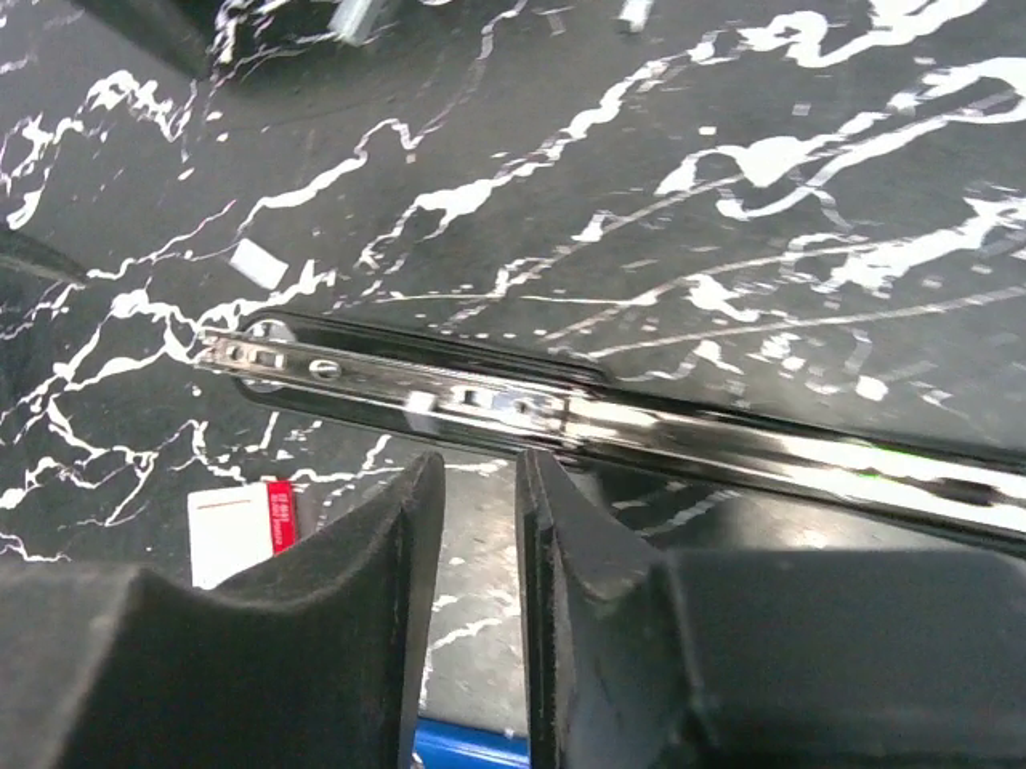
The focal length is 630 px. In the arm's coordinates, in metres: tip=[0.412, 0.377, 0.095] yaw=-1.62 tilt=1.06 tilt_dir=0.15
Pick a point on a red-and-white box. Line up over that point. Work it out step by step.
Red-and-white box: pixel (244, 524)
Where the gripper would land: (553, 467)
Gap right in the image ≈ -0.115 m
Gap up in the image ≈ -0.021 m
Image right, in the arm's axes = (cos(yaw), sin(yaw)) = (cos(-1.62), sin(-1.62)) = (-0.049, -0.999)
Image up, in the arm's axes = (-sin(yaw), cos(yaw)) = (0.999, -0.049)
Move = gap right * image right + gap up * image up = -0.115 * (-0.049, -0.999) + (-0.021) * (0.999, -0.049) = (-0.015, 0.116) m
Target = tip + move = (0.412, 0.377) + (-0.015, 0.116) = (0.397, 0.493) m
Distance to move = sqrt((-0.015)^2 + 0.116^2) = 0.117 m
Lined up before the move (within 0.02 m)? 0.117 >= 0.02, so no
